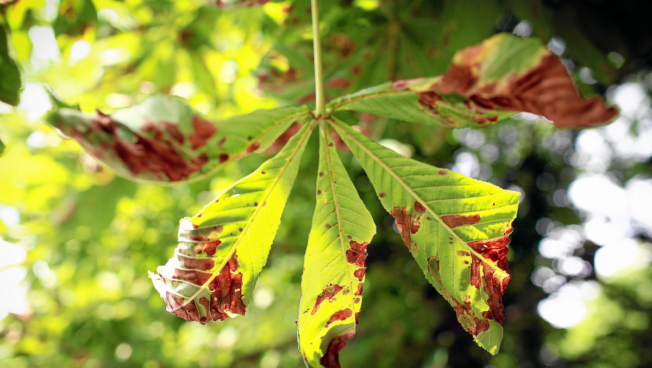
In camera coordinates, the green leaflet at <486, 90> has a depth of 8.3 inches.
